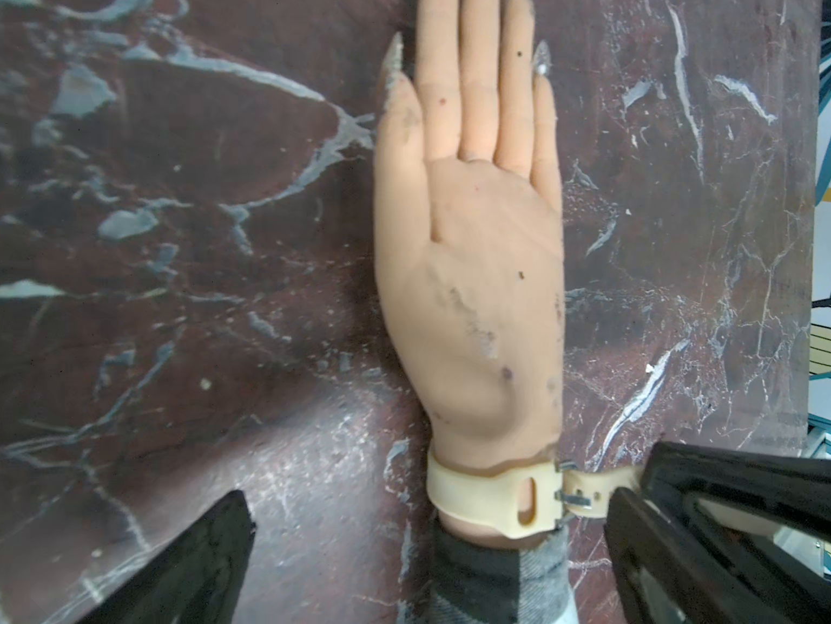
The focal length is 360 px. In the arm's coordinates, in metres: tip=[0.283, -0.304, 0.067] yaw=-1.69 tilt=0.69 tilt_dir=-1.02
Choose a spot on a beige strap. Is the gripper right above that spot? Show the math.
Beige strap: pixel (477, 498)
Where the gripper would land: (351, 432)
Offset right in the picture ≈ 0.027 m
Offset up in the picture ≈ -0.013 m
Picture right, in the arm's axes = (cos(yaw), sin(yaw)) = (cos(-1.69), sin(-1.69)) = (-0.119, -0.993)
Picture up, in the arm's axes = (-sin(yaw), cos(yaw)) = (0.993, -0.119)
Move = offset right * picture right + offset up * picture up = 0.027 * (-0.119, -0.993) + (-0.013) * (0.993, -0.119) = (-0.016, -0.025) m
Goal = tip + move = (0.283, -0.304) + (-0.016, -0.025) = (0.267, -0.329) m
Distance to move = sqrt((-0.016)^2 + (-0.025)^2) = 0.030 m
Lined up (within 0.02 m)? 0.030 >= 0.02, so no
